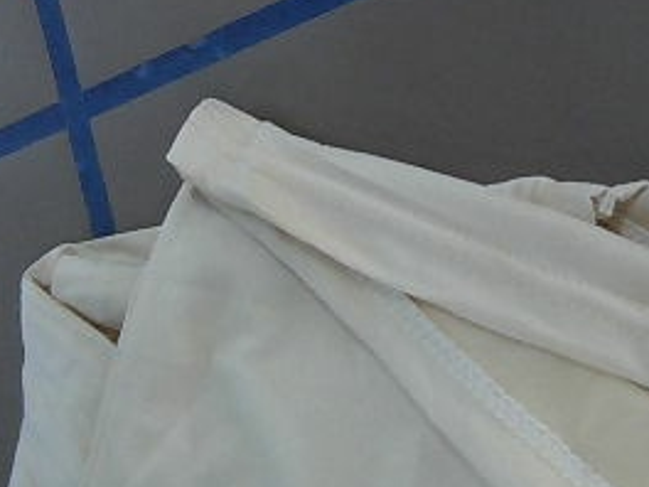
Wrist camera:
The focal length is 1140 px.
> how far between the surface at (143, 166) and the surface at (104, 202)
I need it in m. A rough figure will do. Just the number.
0.02
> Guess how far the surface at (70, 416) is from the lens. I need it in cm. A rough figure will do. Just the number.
37
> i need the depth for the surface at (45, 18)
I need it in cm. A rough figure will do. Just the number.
40
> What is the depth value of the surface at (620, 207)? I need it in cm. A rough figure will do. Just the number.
29
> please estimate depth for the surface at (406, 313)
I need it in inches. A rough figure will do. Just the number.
12
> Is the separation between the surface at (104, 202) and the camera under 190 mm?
no
